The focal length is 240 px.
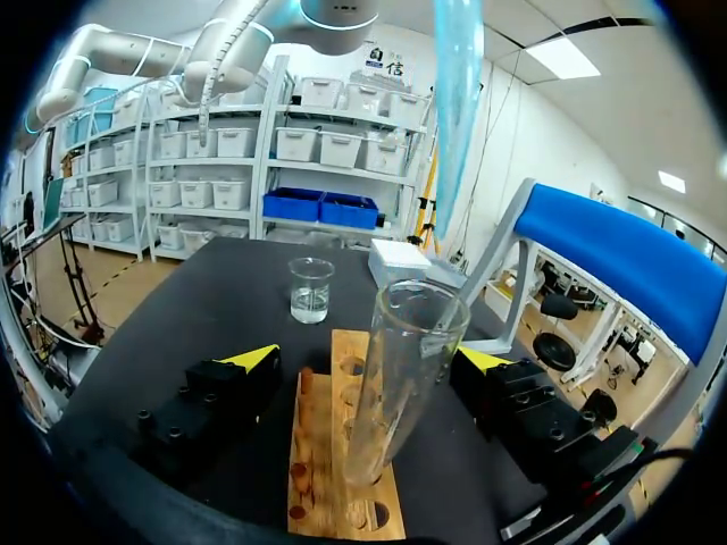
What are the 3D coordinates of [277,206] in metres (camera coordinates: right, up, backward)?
(-0.651, 0.428, -1.605)

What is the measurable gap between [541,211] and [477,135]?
2.47 meters

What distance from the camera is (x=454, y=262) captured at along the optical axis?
2579mm

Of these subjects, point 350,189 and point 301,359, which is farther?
point 350,189

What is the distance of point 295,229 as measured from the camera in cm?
206.2

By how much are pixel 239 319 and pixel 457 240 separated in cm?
251.9

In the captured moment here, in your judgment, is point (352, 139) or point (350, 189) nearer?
point (352, 139)

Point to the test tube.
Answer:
[399, 375]

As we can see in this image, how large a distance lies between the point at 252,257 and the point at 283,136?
126.3cm

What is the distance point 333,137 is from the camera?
141.6cm

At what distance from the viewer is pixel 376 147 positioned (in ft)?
4.94

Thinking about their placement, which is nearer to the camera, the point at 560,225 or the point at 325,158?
the point at 560,225

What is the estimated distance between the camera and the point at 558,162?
2265mm

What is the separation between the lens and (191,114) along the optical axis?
3.956ft

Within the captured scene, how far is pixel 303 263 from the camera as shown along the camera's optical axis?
0.35m

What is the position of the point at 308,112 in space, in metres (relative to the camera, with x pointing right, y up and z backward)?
(-0.422, 1.078, -1.409)

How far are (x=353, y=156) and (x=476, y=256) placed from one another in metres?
1.91

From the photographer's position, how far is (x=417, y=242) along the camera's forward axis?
1.70 metres
